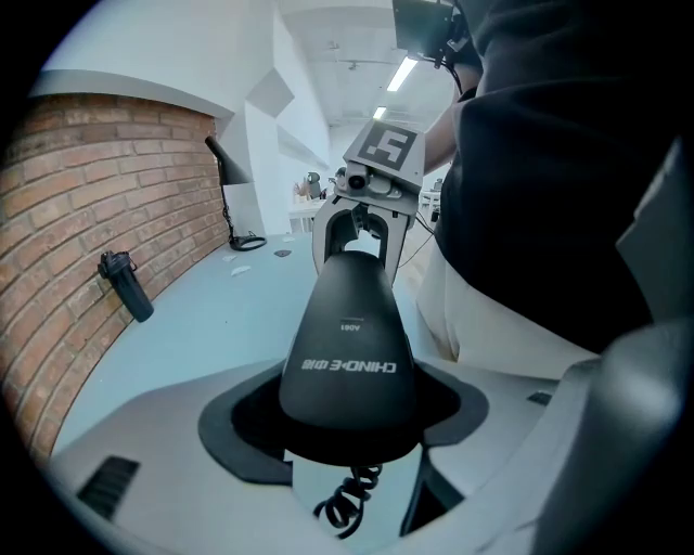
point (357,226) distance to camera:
23.0 cm
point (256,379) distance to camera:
7.1 cm
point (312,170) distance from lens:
274.5 cm
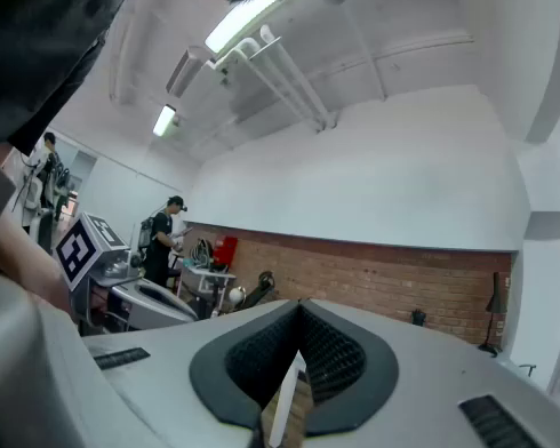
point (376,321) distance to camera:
7.6 cm
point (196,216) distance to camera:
337.7 cm
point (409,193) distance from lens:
108.4 cm
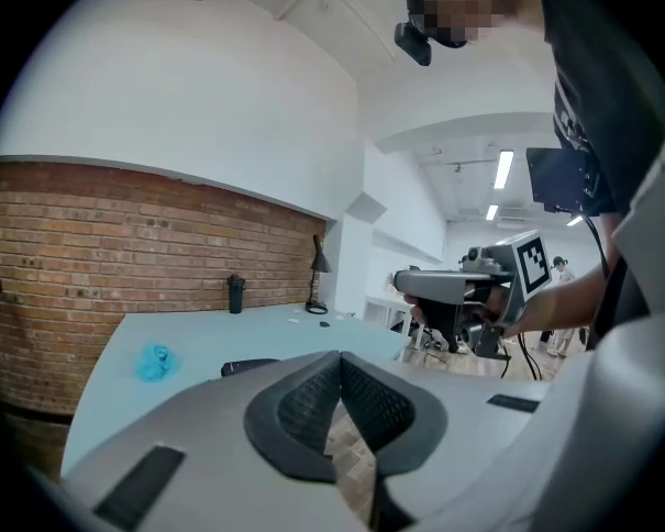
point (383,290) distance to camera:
216.7 cm
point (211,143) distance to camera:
57.0 cm
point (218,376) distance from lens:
35.2 cm
